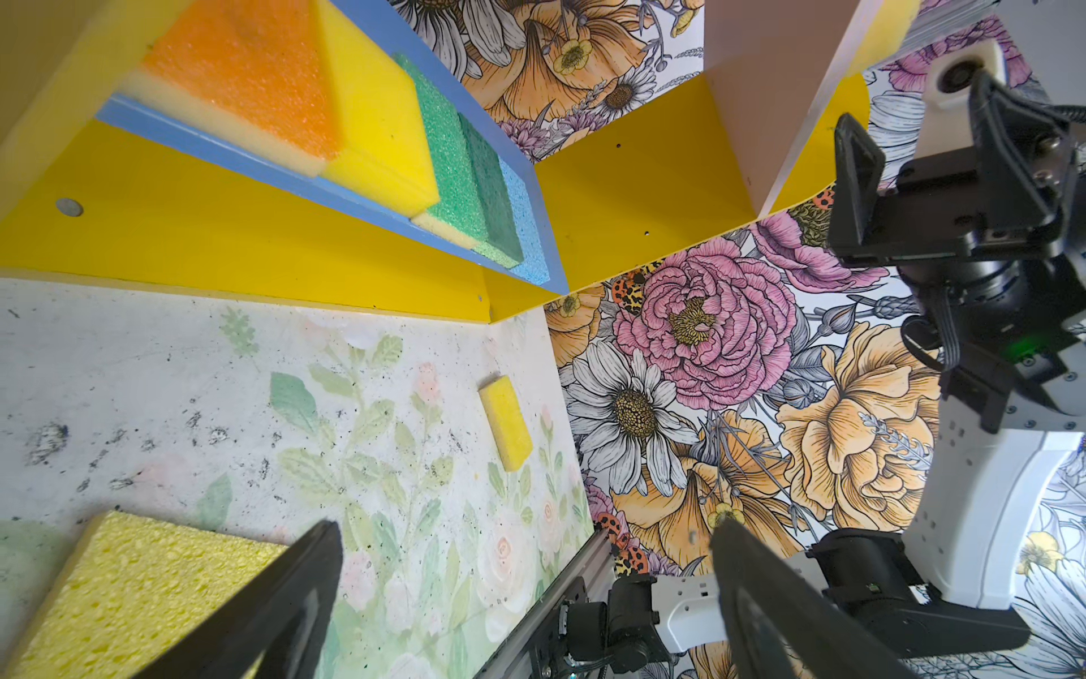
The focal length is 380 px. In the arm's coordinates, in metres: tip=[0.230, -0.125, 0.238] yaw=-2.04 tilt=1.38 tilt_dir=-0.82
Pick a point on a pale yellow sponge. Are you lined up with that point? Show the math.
Pale yellow sponge: pixel (149, 576)
Spot straight below the gripper: (105, 611)
Error right in the picture ~ 0.009 m
Error up in the picture ~ 0.015 m
Picture right, in the arm's axes = (cos(yaw), sin(yaw)) = (cos(-2.04), sin(-2.04)) = (-0.452, -0.892)
Picture up, in the arm's axes = (-sin(yaw), cos(yaw)) = (0.892, -0.452)
Move = error right * picture right + error up * picture up = 0.009 * (-0.452, -0.892) + 0.015 * (0.892, -0.452) = (0.009, -0.015) m
Target = tip + move = (0.230, -0.125) + (0.009, -0.015) = (0.239, -0.140) m
Length of the move = sqrt(0.009**2 + (-0.015)**2) = 0.017 m
Lined up (within 0.02 m)? 0.017 < 0.02, so yes
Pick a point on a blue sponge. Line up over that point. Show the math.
Blue sponge: pixel (529, 270)
Spot straight below the gripper: (105, 611)
Error right in the picture ~ 0.138 m
Error up in the picture ~ 0.272 m
Picture right, in the arm's axes = (cos(yaw), sin(yaw)) = (cos(-2.04), sin(-2.04)) = (-0.452, -0.892)
Picture up, in the arm's axes = (-sin(yaw), cos(yaw)) = (0.892, -0.452)
Move = error right * picture right + error up * picture up = 0.138 * (-0.452, -0.892) + 0.272 * (0.892, -0.452) = (0.180, -0.246) m
Target = tip + move = (0.230, -0.125) + (0.180, -0.246) = (0.410, -0.371) m
Length of the move = sqrt(0.180**2 + (-0.246)**2) = 0.305 m
Already lined up (within 0.02 m)? 0.305 >= 0.02, so no
